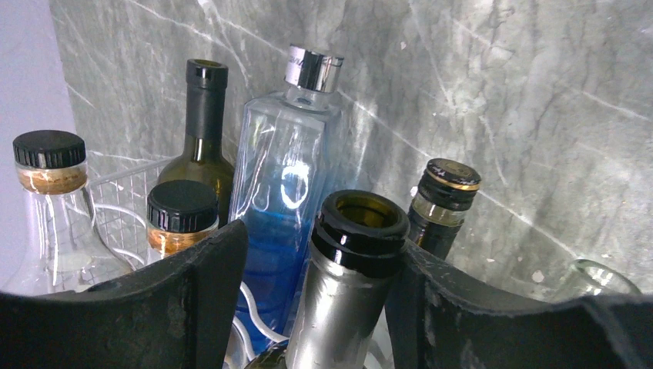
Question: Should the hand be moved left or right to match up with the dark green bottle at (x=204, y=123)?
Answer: The dark green bottle at (x=204, y=123)? left.

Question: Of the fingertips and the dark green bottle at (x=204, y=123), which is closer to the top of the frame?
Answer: The dark green bottle at (x=204, y=123) is nearer the top of the frame than the fingertips.

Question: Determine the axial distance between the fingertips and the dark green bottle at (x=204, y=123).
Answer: Estimated 11.7 centimetres.

